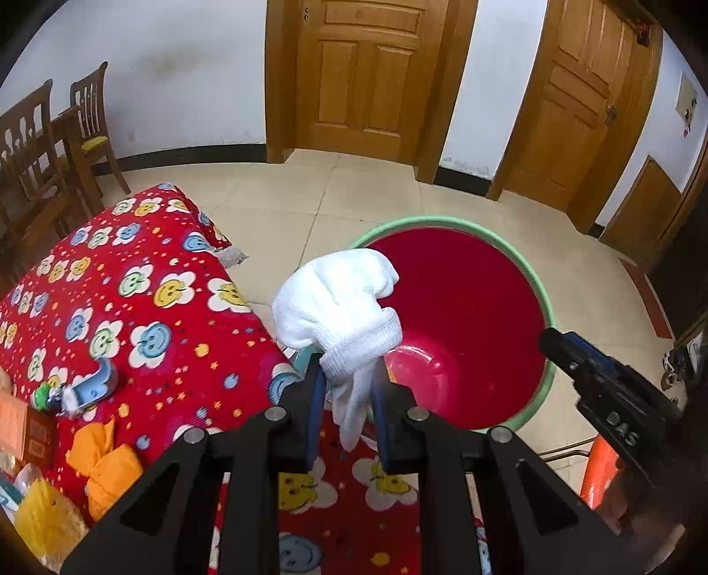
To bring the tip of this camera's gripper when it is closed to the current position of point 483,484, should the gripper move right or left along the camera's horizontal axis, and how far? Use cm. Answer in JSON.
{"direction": "right", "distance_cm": 3.7}

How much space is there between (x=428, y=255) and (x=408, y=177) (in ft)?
4.324

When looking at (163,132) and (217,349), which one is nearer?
(217,349)

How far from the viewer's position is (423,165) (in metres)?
1.377

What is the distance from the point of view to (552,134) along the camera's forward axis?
1.145 meters

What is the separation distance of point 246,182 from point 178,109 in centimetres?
74.9

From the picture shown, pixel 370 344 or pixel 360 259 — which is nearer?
pixel 370 344

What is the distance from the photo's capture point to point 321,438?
5.13 inches

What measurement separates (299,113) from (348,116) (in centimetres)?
30.1

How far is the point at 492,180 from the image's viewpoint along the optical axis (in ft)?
4.412

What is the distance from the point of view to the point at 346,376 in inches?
3.89

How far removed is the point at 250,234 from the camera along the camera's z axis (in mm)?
1049

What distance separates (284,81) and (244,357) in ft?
5.021

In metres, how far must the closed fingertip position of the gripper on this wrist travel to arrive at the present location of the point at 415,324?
0.317

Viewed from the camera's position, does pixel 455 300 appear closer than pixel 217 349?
No

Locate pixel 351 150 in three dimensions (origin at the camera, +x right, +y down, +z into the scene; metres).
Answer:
(0.004, -0.887, 1.545)

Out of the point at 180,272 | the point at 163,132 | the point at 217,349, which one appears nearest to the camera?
the point at 217,349

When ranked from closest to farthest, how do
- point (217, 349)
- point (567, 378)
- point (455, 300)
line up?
point (217, 349), point (455, 300), point (567, 378)

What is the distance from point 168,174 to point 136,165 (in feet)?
1.530

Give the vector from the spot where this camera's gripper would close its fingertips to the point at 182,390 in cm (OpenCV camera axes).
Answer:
(-10.1, 2.4, 0.3)

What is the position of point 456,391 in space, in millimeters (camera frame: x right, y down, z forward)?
(167, 157, 389)

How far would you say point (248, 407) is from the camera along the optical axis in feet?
0.441

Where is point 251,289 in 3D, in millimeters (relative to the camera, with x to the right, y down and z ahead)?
(-335, -11, 879)

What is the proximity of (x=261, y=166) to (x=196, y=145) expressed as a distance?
1.679ft

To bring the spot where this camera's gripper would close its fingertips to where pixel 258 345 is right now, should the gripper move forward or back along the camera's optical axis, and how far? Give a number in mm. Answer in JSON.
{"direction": "forward", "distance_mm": 30}

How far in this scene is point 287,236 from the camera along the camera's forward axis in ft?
3.459

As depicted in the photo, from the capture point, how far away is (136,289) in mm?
175
